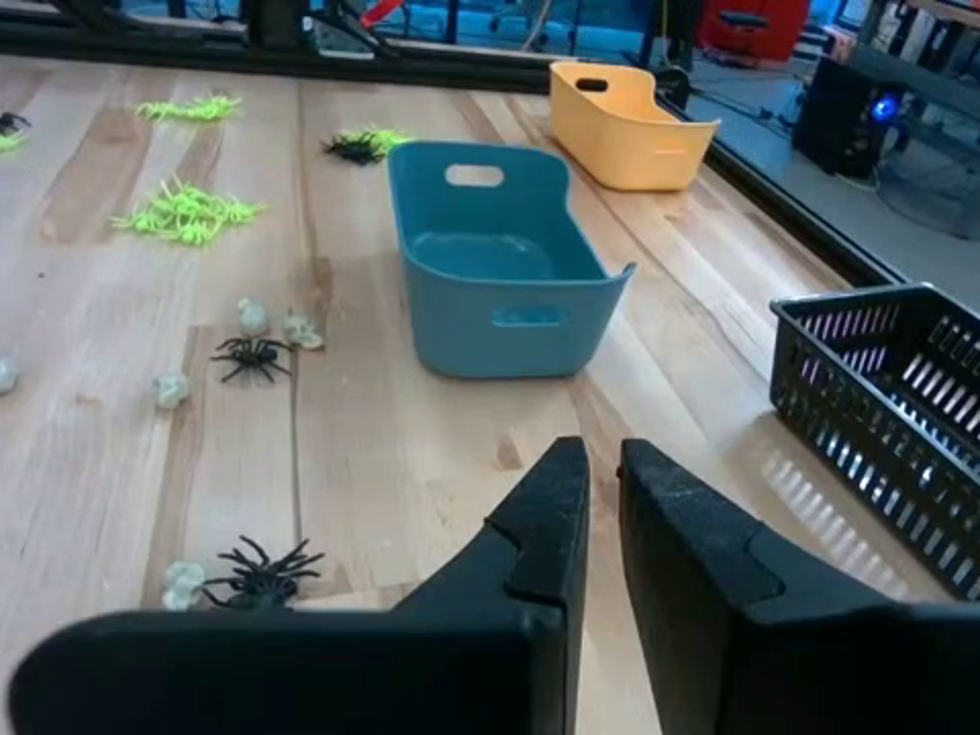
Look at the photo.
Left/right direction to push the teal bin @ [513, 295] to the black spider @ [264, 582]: left.
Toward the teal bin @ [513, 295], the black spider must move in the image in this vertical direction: up.
